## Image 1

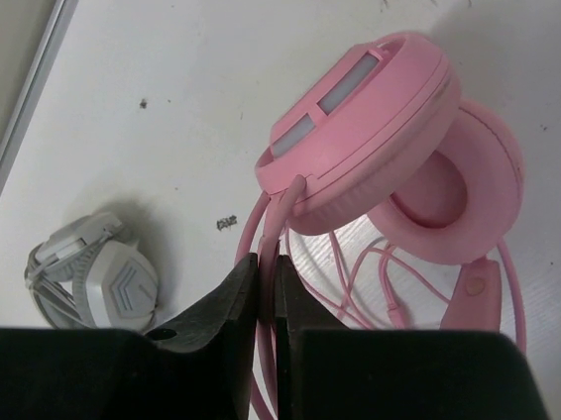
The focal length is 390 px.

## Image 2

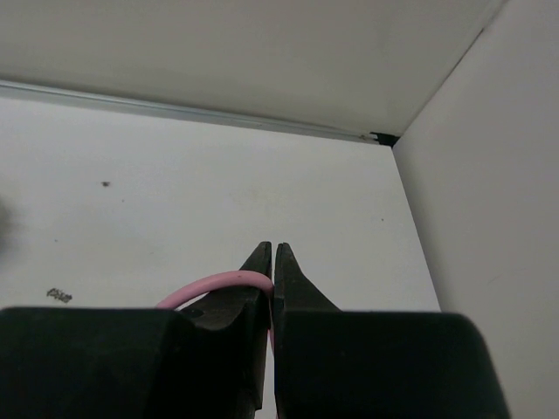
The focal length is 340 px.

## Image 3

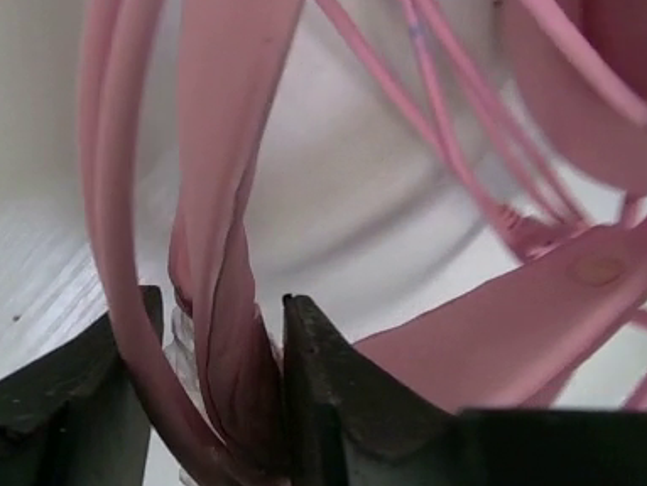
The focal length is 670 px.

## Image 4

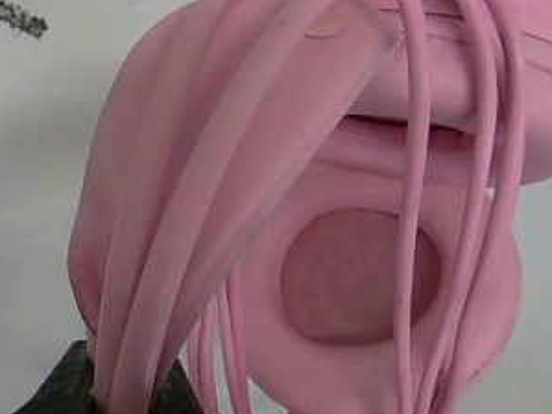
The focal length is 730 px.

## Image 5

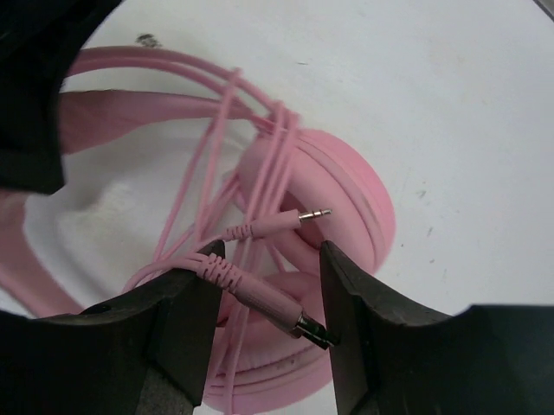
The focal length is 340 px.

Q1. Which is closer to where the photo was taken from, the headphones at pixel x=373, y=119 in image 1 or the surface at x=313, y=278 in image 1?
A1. the headphones at pixel x=373, y=119 in image 1

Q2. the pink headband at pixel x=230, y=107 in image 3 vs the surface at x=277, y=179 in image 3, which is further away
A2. the surface at x=277, y=179 in image 3

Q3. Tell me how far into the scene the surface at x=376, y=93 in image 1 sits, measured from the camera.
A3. 0.138 metres

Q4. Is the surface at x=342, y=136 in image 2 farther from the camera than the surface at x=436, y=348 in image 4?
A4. yes

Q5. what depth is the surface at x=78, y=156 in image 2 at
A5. 0.515 metres

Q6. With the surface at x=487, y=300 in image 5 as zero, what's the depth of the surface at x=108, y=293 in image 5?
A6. -0.130 metres

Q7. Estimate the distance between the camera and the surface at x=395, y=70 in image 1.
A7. 0.137 metres

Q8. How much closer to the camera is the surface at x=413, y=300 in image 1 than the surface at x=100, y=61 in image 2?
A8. 0.183 metres

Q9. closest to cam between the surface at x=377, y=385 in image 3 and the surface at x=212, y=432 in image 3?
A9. the surface at x=377, y=385 in image 3

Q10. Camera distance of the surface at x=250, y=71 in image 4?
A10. 0.118 metres

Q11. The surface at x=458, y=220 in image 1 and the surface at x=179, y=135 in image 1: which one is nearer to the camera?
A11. the surface at x=458, y=220 in image 1

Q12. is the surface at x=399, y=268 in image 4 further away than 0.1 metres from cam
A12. yes

